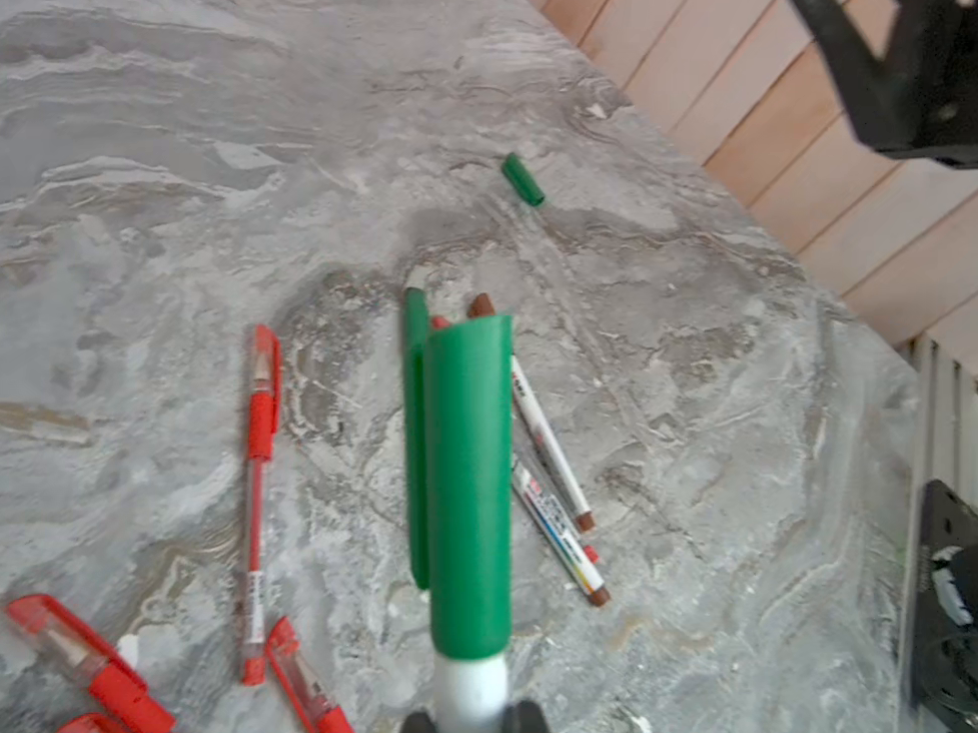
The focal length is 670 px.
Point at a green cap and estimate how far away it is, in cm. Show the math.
Location: (459, 357)
Opposite edges: (466, 322), (466, 659)
Size in pixels = 659 - 322 = 337 px
Real size ≈ 3.7 cm
Depth = focal length * real size / size in pixels = 670 * 3.7 / 337 = 7.4 cm
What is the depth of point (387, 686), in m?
0.269
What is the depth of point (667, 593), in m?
0.358
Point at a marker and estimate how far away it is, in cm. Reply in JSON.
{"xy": [553, 450], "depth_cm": 36.2}
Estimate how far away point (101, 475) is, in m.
0.260
